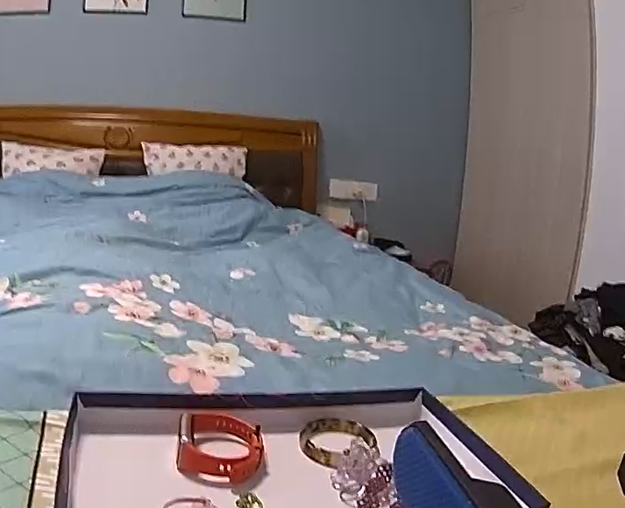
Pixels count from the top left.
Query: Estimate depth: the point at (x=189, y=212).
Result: Around 190.7 cm.
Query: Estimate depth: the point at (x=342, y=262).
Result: Around 153.3 cm.
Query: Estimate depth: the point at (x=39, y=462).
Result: Around 31.6 cm.
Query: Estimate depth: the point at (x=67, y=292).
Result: Around 80.2 cm.
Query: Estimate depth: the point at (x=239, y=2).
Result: Around 235.6 cm.
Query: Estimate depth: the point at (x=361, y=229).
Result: Around 265.5 cm.
